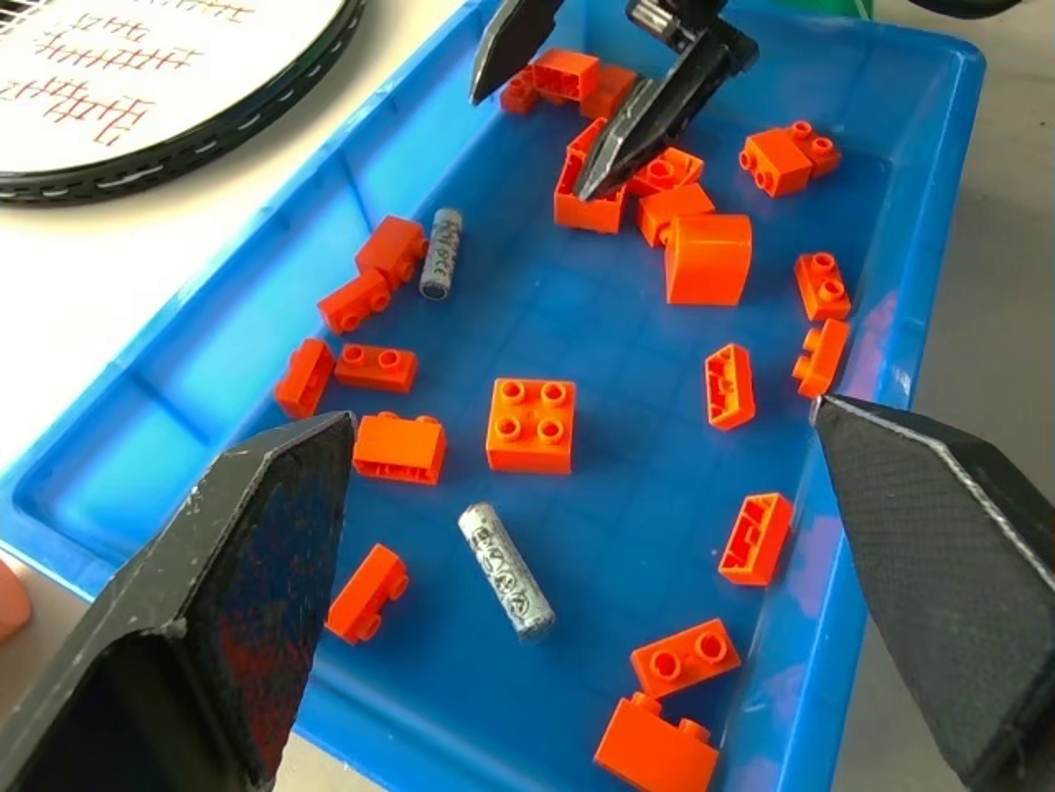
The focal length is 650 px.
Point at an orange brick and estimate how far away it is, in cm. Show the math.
Position in the image: (533, 411)
Endpoints: (528, 472), (533, 382)
Size in the image = √((533 - 528)² + (472 - 382)²) = 90 px
Real size ≈ 3.3 cm
Distance from the camera = focal length × real size / size in the image = 650 × 3.3 / 90 = 23.8 cm
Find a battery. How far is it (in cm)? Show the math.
Position in the image: (511, 578)
Endpoints: (471, 506), (540, 632)
Size in the image = √((540 - 471)² + (632 - 506)²) = 144 px
Real size ≈ 4.6 cm
Distance from the camera = focal length × real size / size in the image = 650 × 4.6 / 144 = 20.8 cm
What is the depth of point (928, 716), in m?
0.073
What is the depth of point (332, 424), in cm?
9.1
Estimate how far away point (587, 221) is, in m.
0.291
